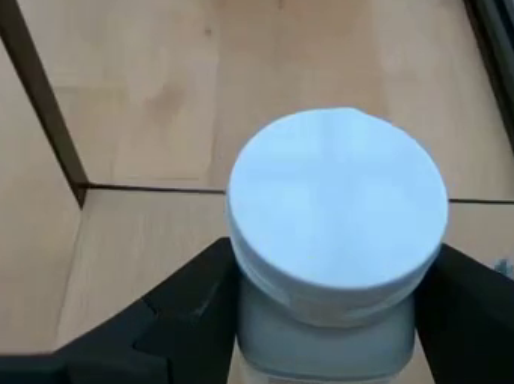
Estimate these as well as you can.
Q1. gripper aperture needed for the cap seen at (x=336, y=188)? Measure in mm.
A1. 37 mm

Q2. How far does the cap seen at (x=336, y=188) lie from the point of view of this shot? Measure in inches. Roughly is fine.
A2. 3 in

